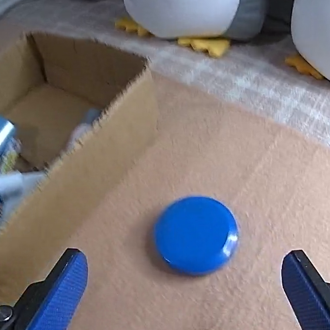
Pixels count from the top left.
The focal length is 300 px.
Please work out how wide the blue round disc seen at <196, 234> is. Measure in millimeters. Roughly is fine.
50 mm
